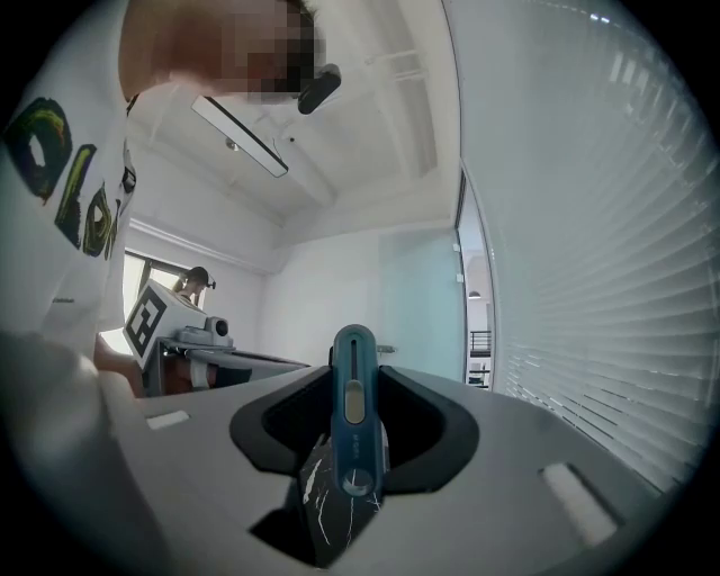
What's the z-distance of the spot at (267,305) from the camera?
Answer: ~2.54m.
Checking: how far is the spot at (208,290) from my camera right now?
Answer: ~1.88m.
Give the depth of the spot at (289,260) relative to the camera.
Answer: ~2.52m.
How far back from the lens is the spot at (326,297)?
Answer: ~2.10m.
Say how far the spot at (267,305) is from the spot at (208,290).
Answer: ~0.91m.
